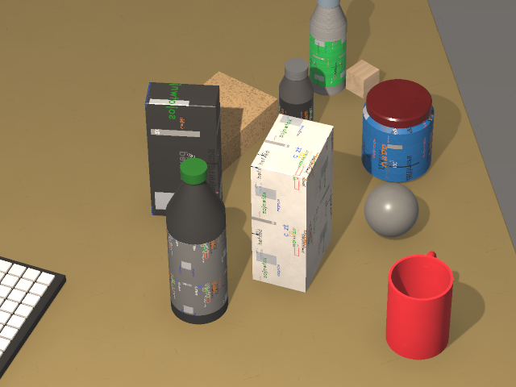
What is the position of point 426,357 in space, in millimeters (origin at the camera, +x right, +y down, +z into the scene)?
(193, 188, 2288)

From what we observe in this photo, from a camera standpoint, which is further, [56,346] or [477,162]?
[477,162]

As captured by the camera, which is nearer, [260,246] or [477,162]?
[260,246]

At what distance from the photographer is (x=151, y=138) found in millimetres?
2386

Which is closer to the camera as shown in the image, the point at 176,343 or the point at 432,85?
the point at 176,343

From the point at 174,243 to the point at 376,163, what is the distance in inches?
13.84

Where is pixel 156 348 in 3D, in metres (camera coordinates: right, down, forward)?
(-0.118, 0.179, 2.306)

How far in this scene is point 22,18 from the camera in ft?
9.092

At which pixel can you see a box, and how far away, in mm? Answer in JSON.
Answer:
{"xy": [181, 136], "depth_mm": 2380}

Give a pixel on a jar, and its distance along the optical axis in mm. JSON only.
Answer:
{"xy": [397, 131], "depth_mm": 2451}

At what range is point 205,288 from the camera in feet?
7.530

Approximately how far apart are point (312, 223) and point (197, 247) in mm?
153

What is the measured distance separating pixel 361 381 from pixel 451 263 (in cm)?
22.3

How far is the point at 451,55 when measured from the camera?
3.938 m

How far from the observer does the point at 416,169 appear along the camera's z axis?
8.197ft

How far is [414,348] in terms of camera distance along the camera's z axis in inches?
89.65

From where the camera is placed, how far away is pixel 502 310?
2345 millimetres

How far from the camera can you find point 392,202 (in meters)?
2.394

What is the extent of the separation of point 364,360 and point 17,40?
2.462 feet
